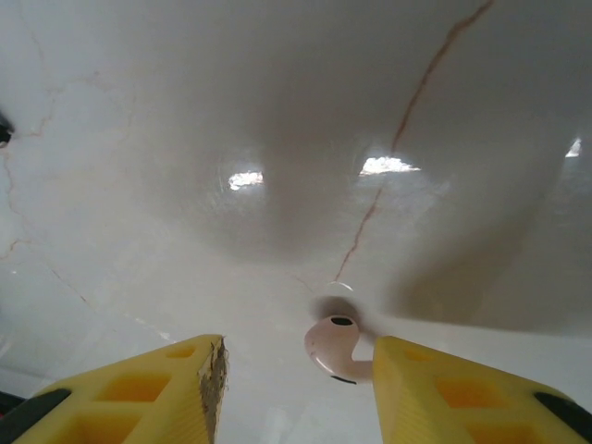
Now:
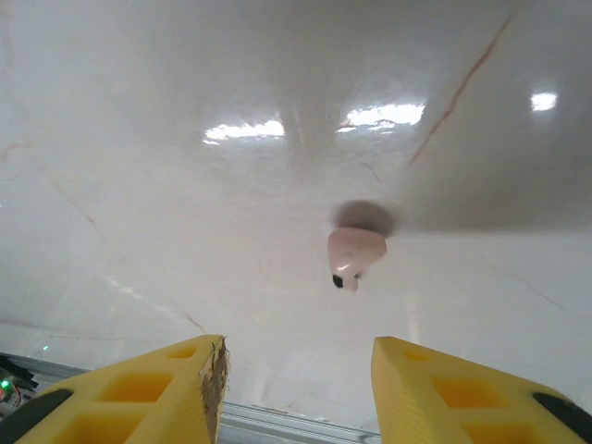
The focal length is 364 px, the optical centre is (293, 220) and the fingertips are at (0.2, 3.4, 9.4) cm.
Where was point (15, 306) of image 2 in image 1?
[29, 360]
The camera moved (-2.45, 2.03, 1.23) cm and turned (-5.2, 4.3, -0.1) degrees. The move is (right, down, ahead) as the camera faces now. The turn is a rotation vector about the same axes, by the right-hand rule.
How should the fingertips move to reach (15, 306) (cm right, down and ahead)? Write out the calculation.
Match in image 1: (29, 360)
Lens distortion: small
With the camera's turn undone = (29, 360) rotated by (5.2, -4.3, 0.1) degrees = (-6, 330)
Parallax in y = 330 - 306 = 24 px
Pixels from centre = 330 - 220 = 110 px
Depth = (focal length × move down - pixels from centre × move ahead) / parallax = (364 × 2.03 - 110 × 1.23) / 24 = (738.92 - 135.3) / 24 = 603.62 / 24 = 25.2 cm
Right of the camera ≈ -19.5 cm
Down from the camera ≈ 6.1 cm
Offset = (right, down, depth) - fingertips = (-19.5, 6.1, 25.2) - (0.2, 3.4, 9.4) = (-19.7, 2.7, 15.8) cm
Between the fingers? no
